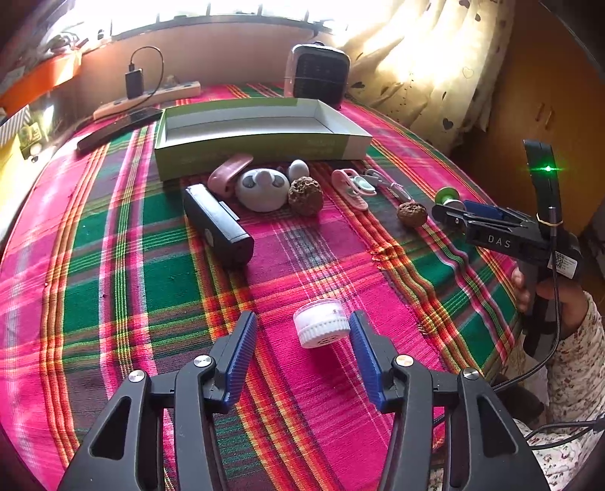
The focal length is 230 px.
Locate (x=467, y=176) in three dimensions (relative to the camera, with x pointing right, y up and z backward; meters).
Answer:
(0.331, 0.161, -0.362)

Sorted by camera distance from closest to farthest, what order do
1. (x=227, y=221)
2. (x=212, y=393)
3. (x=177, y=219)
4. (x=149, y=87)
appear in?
(x=212, y=393), (x=227, y=221), (x=177, y=219), (x=149, y=87)

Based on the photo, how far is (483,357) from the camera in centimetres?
13.1

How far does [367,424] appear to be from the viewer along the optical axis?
0.324ft

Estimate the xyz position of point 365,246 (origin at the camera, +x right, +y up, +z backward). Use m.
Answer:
(0.050, 0.008, -0.180)

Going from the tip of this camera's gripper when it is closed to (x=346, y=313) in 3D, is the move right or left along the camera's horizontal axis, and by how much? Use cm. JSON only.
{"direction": "right", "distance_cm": 2.8}

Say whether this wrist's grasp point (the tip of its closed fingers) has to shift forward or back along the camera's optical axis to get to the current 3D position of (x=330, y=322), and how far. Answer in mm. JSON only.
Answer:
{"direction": "back", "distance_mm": 24}

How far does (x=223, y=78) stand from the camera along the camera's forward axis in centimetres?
47.5

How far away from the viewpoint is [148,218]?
0.519 feet

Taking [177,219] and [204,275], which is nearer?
[204,275]

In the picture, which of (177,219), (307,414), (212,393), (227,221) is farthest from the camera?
(177,219)

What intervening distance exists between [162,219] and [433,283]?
0.737 feet

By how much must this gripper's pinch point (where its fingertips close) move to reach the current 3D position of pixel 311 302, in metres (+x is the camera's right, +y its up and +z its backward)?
(0.006, 0.007, -0.011)

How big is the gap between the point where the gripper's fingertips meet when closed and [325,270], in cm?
4.1

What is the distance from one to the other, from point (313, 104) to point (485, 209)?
0.987 feet

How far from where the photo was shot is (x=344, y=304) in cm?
14.4

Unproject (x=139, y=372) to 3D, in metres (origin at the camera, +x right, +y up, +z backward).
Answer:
(-0.060, -0.042, -0.062)

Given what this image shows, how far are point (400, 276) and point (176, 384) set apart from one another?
160mm

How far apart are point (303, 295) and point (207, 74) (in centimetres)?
65.2

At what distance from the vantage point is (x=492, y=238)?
0.477 ft

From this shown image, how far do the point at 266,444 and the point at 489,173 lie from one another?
1.114 metres

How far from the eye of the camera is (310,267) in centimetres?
15.8

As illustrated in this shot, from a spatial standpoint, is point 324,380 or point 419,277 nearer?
point 324,380

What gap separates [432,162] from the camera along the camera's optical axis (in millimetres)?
348

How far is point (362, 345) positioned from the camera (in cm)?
9.2

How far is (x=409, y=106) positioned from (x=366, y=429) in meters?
0.916

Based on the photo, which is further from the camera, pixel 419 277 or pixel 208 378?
pixel 419 277
